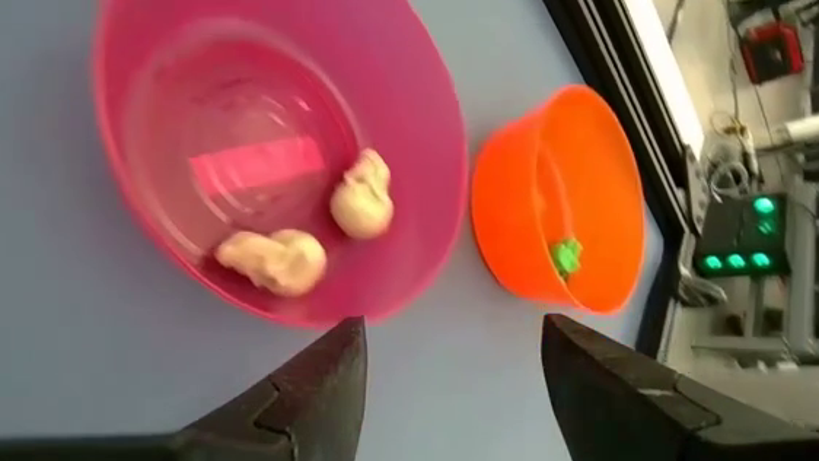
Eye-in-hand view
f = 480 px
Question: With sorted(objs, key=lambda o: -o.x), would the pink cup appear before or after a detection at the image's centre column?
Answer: After

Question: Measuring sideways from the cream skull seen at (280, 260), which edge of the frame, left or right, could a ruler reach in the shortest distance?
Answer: Left

